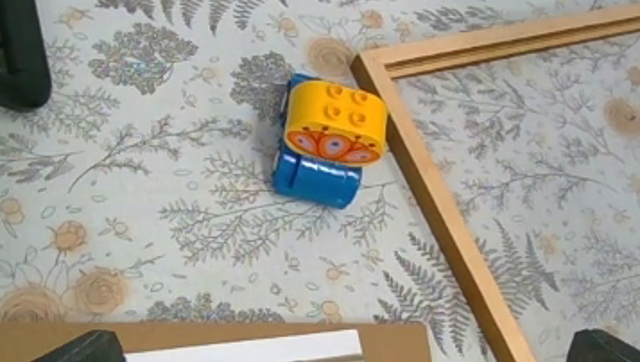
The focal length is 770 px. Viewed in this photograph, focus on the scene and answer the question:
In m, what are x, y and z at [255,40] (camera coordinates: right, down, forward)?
(-0.047, -0.102, 0.579)

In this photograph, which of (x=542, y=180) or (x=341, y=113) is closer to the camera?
(x=341, y=113)

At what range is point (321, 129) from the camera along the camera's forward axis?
0.474 m

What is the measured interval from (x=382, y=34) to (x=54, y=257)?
0.307 metres

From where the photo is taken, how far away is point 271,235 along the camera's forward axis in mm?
504

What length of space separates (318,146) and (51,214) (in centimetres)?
16.6

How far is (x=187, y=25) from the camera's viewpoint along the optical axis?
0.567 meters

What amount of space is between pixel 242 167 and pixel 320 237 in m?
0.070

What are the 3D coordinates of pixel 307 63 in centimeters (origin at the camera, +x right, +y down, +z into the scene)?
(-0.9, -8.6, 58.2)

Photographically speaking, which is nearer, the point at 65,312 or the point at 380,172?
the point at 65,312

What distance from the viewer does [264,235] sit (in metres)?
0.503

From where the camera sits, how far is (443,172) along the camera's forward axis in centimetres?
57.0

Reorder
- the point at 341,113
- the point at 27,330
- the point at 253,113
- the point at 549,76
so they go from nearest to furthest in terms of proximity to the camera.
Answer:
the point at 27,330 < the point at 341,113 < the point at 253,113 < the point at 549,76

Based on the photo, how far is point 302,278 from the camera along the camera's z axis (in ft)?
1.625

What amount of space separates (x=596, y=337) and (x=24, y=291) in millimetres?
377

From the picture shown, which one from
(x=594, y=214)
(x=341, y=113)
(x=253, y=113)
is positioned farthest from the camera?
(x=594, y=214)

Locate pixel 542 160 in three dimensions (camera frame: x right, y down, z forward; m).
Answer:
(0.176, -0.016, 0.604)

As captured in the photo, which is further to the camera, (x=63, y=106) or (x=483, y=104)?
(x=483, y=104)

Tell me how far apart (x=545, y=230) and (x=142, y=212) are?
0.965 feet

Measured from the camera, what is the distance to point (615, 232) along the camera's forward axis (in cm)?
59.2

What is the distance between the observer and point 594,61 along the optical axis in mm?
678

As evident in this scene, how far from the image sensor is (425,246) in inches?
21.05

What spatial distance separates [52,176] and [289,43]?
202 millimetres
